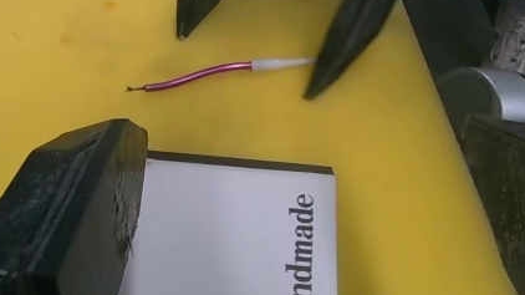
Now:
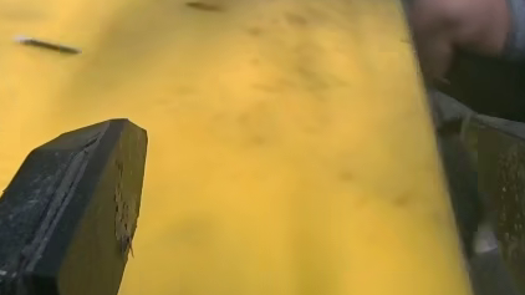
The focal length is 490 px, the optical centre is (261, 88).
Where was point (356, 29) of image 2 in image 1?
out of view
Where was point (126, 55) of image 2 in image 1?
out of view
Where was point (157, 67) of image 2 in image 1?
out of view
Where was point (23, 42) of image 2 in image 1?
out of view
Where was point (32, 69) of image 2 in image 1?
out of view
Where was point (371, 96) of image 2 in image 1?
out of view
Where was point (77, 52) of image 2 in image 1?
out of view
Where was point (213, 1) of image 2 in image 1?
out of view
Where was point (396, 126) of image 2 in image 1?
out of view
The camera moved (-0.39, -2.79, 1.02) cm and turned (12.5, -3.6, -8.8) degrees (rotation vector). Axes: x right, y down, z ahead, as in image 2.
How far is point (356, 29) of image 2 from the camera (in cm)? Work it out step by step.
In image 1: out of view, so can't triangulate
Depth by eye ≈ 36.9 cm
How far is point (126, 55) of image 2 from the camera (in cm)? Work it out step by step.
In image 1: out of view, so can't triangulate
Depth by eye ≈ 30.8 cm
